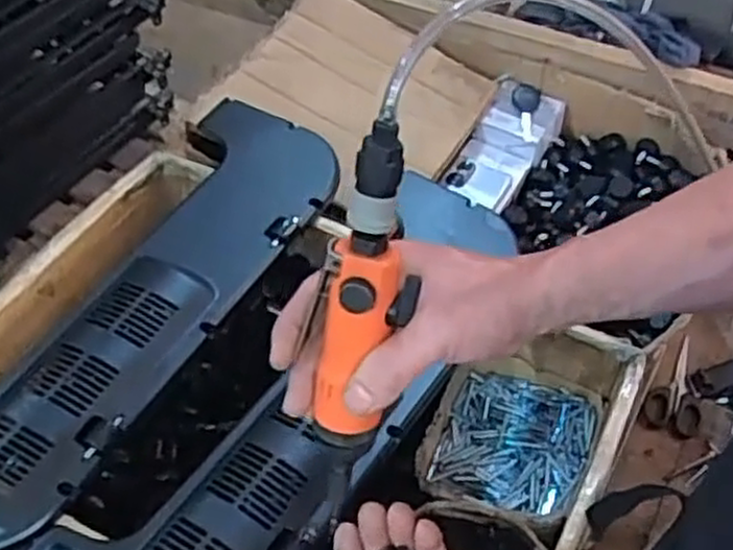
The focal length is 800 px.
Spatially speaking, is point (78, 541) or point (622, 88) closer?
point (78, 541)

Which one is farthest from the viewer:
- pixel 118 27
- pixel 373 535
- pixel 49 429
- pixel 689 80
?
pixel 118 27

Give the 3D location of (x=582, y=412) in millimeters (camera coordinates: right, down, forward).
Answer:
(210, 133, 753)

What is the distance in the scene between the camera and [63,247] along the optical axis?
77.8cm

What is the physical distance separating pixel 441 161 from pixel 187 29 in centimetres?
134.8

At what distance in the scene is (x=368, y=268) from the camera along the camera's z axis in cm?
43.4

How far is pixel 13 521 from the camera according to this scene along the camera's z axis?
1.993ft

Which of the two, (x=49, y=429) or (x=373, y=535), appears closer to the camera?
(x=373, y=535)

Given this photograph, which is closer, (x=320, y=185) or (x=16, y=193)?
(x=320, y=185)

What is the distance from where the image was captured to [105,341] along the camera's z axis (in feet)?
2.241

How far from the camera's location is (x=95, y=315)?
70.5 centimetres

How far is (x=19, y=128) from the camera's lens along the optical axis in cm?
190.4

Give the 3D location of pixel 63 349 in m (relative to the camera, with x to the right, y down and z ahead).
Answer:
(-0.236, 0.060, 0.683)

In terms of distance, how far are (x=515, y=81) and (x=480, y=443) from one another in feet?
1.469

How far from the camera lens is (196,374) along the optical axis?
807 millimetres

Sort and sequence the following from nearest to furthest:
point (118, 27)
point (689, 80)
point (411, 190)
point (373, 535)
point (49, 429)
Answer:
point (373, 535) → point (49, 429) → point (411, 190) → point (689, 80) → point (118, 27)

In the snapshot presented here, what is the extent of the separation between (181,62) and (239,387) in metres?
1.549

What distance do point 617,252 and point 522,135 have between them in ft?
1.656

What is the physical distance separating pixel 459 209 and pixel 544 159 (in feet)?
0.818

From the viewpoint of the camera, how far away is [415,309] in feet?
1.496

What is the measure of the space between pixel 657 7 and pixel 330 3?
39.4 cm

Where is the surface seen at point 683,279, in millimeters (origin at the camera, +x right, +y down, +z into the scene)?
(192, 2, 463)

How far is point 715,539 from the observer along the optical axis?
1.292 ft
